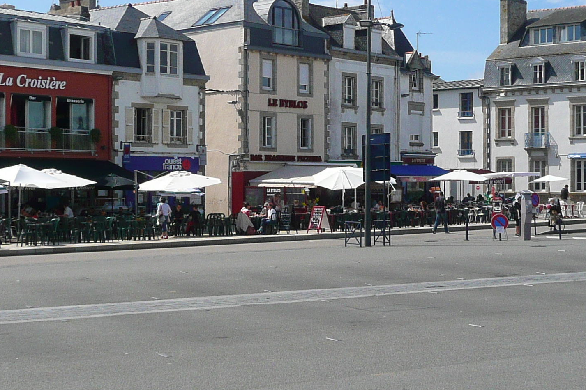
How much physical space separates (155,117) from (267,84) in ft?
21.8

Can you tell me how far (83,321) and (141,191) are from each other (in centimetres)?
2375

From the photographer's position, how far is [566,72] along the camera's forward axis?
5594 centimetres

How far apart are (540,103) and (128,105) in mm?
26856

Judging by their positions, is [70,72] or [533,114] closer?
[70,72]

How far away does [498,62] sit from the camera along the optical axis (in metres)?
59.0

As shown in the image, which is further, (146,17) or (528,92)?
(528,92)

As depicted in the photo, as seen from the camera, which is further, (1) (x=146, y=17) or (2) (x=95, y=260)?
(1) (x=146, y=17)

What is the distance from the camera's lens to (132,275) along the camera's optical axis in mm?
19034

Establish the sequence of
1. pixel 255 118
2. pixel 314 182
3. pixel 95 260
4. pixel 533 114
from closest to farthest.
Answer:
pixel 95 260
pixel 314 182
pixel 255 118
pixel 533 114

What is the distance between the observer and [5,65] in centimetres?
3697

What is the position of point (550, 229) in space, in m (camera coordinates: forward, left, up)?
(36.14, -9.63, -1.30)

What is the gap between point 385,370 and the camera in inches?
372

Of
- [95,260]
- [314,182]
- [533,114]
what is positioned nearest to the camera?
[95,260]

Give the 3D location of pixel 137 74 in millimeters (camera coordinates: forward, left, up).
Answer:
(40951, 6454, 5008)

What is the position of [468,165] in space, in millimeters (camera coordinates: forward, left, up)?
(61441, -11164, 1893)

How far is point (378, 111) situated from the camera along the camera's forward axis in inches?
2032

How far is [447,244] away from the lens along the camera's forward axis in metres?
29.0

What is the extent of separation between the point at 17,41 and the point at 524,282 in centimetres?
2604

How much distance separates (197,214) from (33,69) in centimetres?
932

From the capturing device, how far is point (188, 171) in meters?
42.1

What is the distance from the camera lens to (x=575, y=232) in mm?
36547

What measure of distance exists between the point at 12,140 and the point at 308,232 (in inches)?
455
